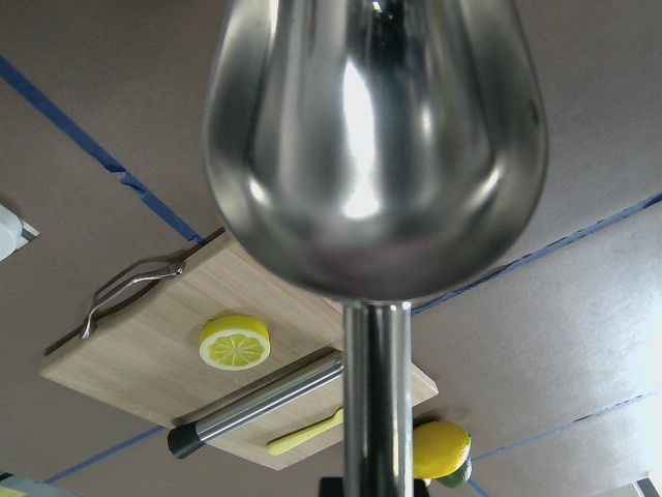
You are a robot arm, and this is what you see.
the surface at column 240, row 216 camera distance - 4.4 inches
the surface at column 564, row 173 depth - 14.8 inches
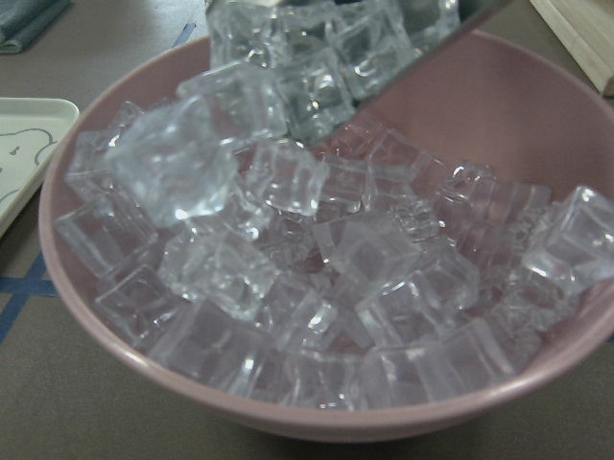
the surface at column 210, row 122 camera distance - 5.6 inches
the surface at column 404, row 18 depth - 5.0 inches
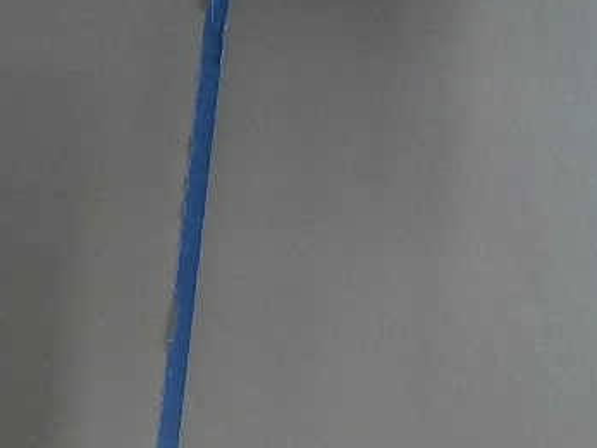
the surface at column 446, row 409 camera distance - 14.9 inches
the surface at column 119, row 433 depth - 14.1 inches
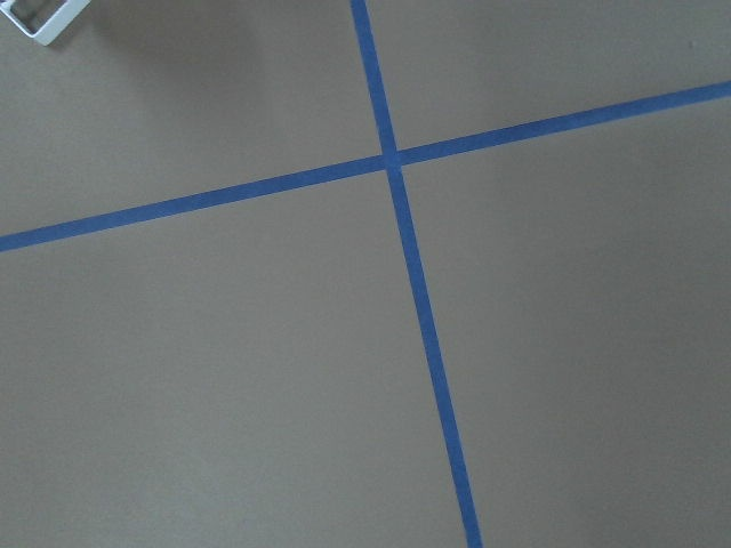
the surface at column 696, row 425 camera distance - 13.6 inches
the surface at column 286, row 151 depth - 13.3 inches
